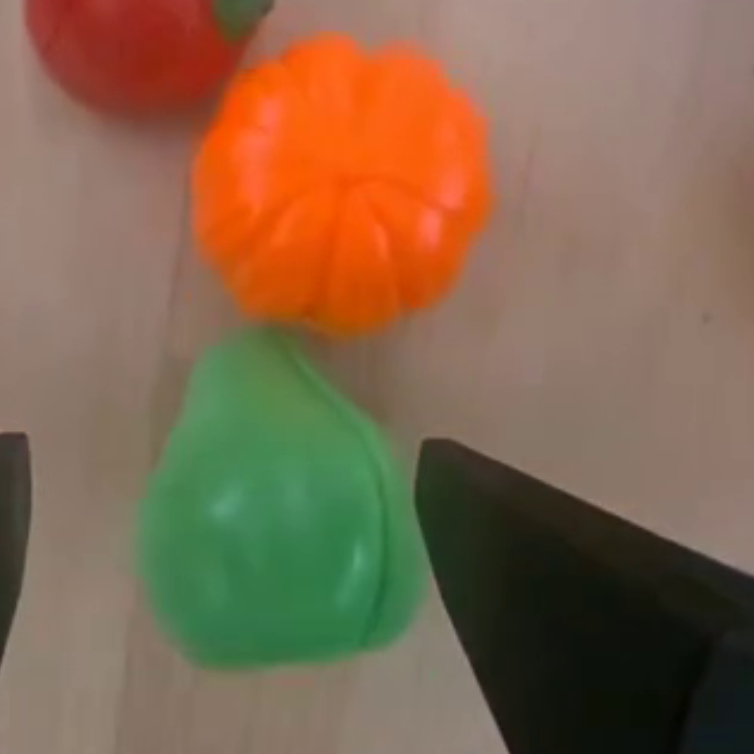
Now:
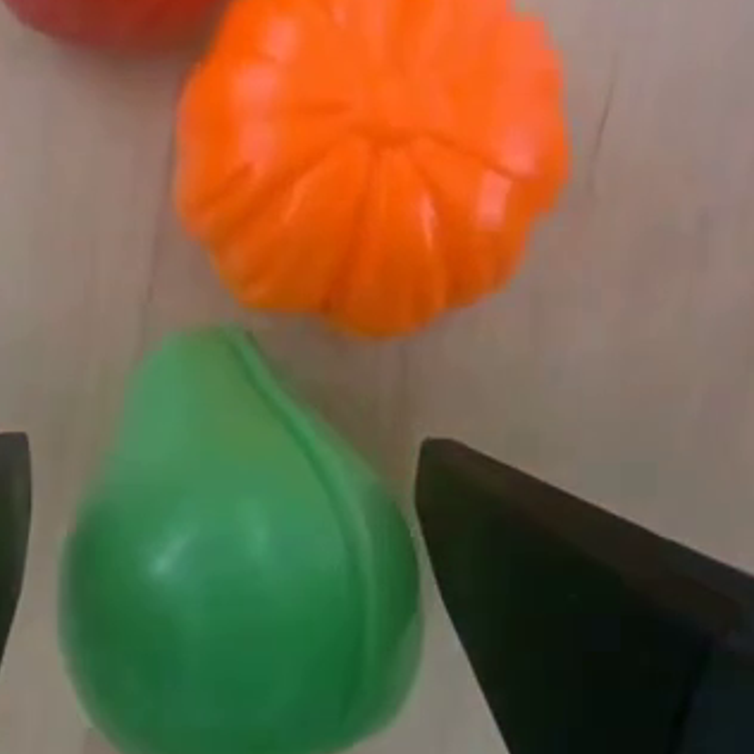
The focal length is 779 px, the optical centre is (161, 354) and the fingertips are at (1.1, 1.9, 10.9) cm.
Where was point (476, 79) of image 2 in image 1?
[415, 137]
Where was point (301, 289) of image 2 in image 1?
[289, 299]
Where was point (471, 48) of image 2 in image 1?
[411, 113]
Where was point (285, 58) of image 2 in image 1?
[272, 127]
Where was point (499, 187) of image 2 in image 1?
[435, 219]
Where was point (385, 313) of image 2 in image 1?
[353, 317]
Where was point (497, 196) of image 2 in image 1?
[433, 226]
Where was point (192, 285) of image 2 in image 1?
[206, 296]
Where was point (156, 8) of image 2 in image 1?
[173, 86]
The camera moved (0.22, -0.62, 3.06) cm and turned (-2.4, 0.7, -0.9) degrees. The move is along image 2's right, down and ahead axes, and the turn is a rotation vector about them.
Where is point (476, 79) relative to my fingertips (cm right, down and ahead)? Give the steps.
Same point in image 1: (415, 137)
Lens distortion: small
Corrected for the turn = (415, 137) rotated by (2.4, -0.7, 0.9) degrees = (411, 106)
Disparity in x = 411 − 476 = -65 px
Pixels from centre = 411 − 161 = 250 px
Depth = (focal length × move right − pixels from centre × move ahead) / disparity = (779 × 0.22 − 250 × 3.06) / (-65) = (171.38 − 765) / (-65) = -593.62 / (-65) = 9.1 cm
Right of the camera = (x − centre x) × depth / focal length = (476 − 161) × 9.1 / 779 = 3.7 cm
Down from the camera = (y − centre y) × depth / focal length = (79 − 354) × 9.1 / 779 = -3.2 cm
Offset = (right, down, depth) − fingertips = (3.7, -3.2, 9.1) − (1.1, 1.9, 10.9) = (2.6, -5.1, -1.8) cm
If I closed now, would that point be between the fingertips? no
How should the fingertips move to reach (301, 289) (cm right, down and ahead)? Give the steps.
Same point in image 1: (289, 299)
Lens distortion: small
Corrected for the turn = (289, 299) rotated by (2.4, -0.7, 0.9) degrees = (281, 268)
Disparity in y = 268 − 289 = -21 px
Pixels from centre = 268 − 354 = -86 px
Depth = (focal length × move down − pixels from centre × move ahead) / disparity = (779 × (-0.62) − (-86) × 3.06) / (-21) = (-482.98 − (-263.16)) / (-21) = -219.82 / (-21) = 10.5 cm
Right of the camera = (x − centre x) × depth / focal length = (301 − 161) × 10.5 / 779 = 1.9 cm
Down from the camera = (y − centre y) × depth / focal length = (289 − 354) × 10.5 / 779 = -0.9 cm
Offset = (right, down, depth) − fingertips = (1.9, -0.9, 10.5) − (1.1, 1.9, 10.9) = (0.8, -2.8, -0.4) cm
If I closed now, would that point be between the fingertips? no
